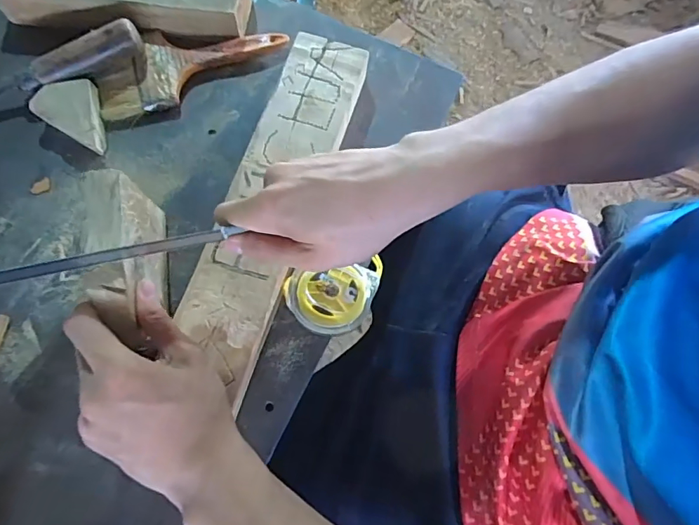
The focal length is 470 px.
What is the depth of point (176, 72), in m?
0.459
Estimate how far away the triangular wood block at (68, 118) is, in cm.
44.1
